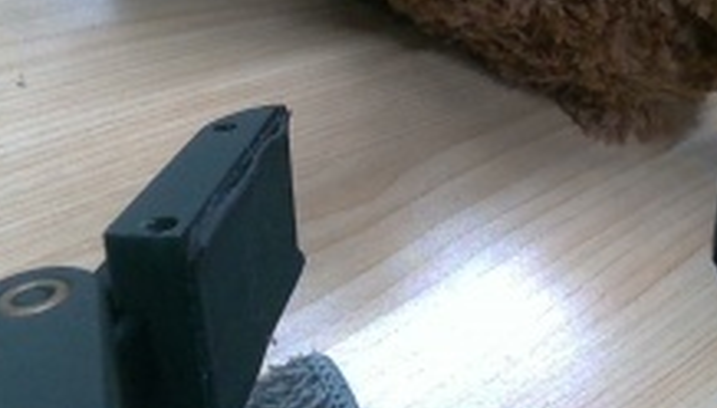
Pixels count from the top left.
Need depth of the surface at (x=307, y=258) from the camera.
Approx. 21.0 centimetres
Camera-wise, the surface at (x=389, y=360) or the surface at (x=166, y=340), which is closer?
The surface at (x=166, y=340)
The surface at (x=498, y=297) closer than the surface at (x=44, y=278)?
No
